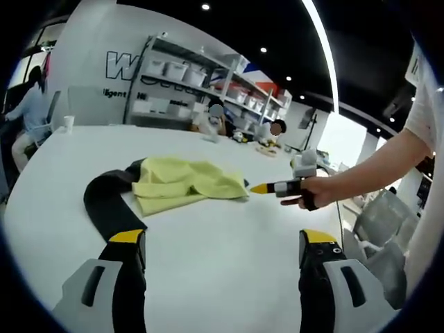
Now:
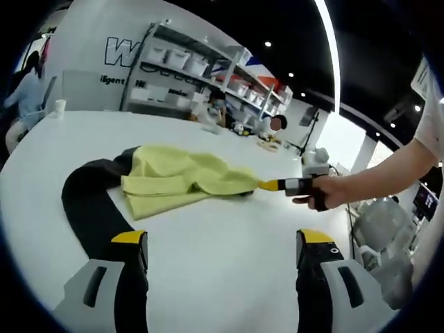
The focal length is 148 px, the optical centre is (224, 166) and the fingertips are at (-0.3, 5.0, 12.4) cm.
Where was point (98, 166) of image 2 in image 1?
[113, 175]
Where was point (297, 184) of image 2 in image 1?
[286, 186]
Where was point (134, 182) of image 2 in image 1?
[142, 187]
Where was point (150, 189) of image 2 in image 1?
[155, 193]
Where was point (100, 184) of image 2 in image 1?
[115, 190]
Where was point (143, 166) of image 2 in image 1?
[149, 174]
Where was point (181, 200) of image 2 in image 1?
[182, 200]
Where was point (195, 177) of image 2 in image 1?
[194, 182]
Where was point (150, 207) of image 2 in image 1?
[156, 207]
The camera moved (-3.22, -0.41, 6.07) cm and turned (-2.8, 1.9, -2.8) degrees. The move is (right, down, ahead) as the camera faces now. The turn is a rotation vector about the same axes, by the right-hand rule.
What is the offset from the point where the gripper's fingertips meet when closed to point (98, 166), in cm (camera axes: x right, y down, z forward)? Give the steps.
In image 1: (113, 175)
Lens distortion: too large to triangulate
Depth ~ 18.1 cm
Right of the camera ~ -21.1 cm
Down from the camera ~ -0.1 cm
Offset = (right, down, depth) - fingertips = (-21.1, -0.1, 18.1) - (-0.3, 5.0, 12.4) = (-20.8, -5.1, 5.7) cm
Between the fingers? no
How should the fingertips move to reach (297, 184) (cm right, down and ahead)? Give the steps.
In image 1: (286, 186)
Lens distortion: too large to triangulate
Depth ~ 31.8 cm
Right of the camera ~ 17.4 cm
Down from the camera ~ 4.2 cm
Offset = (right, down, depth) - fingertips = (17.4, 4.2, 31.8) - (-0.3, 5.0, 12.4) = (17.7, -0.8, 19.4) cm
Between the fingers? no
